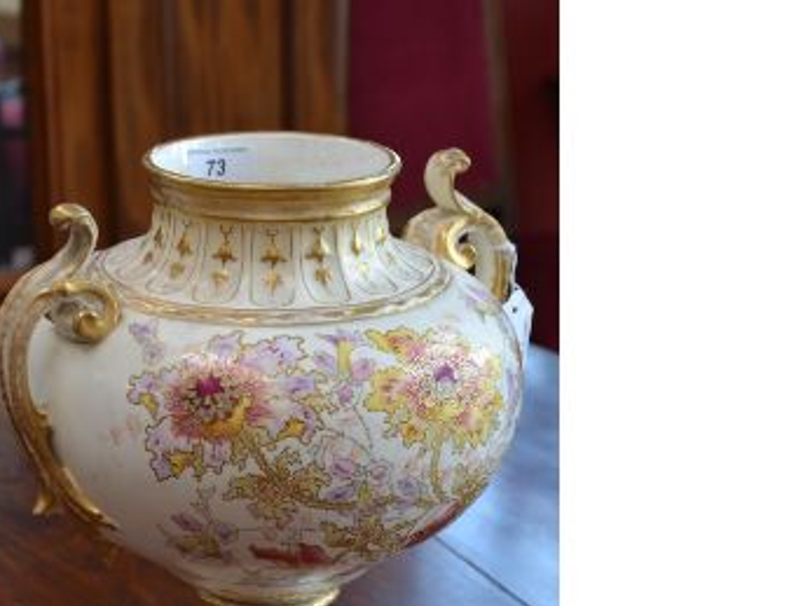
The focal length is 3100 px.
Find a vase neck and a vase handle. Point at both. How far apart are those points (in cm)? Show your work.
Vase neck: at (272, 263), depth ≈ 117.7 cm
Vase handle: at (69, 321), depth ≈ 118.0 cm
Offset across the image ≈ 8.1 cm
Depth offset = 118.0 - 117.7 = 0.3 cm
Total distance = √(offset across the image² + depth offset²) = √(8.1² + 0.3²) = 8.1 cm
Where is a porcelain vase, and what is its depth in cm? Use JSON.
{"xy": [268, 434], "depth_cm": 114.5}
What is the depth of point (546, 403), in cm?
160.6
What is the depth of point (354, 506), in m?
1.164
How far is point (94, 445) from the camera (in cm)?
117.8
